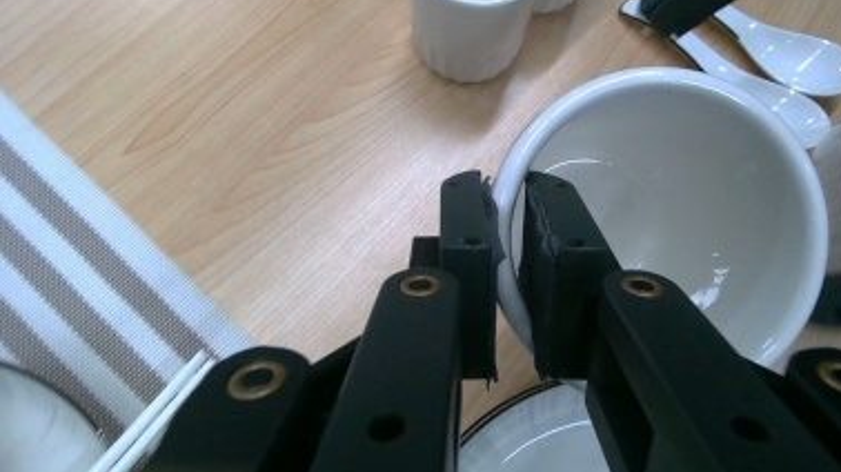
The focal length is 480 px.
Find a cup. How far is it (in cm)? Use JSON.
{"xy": [668, 210], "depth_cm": 11.4}
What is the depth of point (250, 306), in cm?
22.4
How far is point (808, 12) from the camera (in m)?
0.31
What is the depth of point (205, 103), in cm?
24.9
